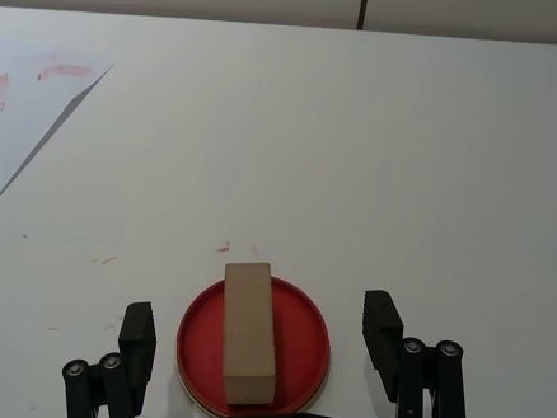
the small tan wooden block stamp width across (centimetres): 1.8
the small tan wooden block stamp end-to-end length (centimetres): 5.3
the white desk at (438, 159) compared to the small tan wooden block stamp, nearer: small tan wooden block stamp
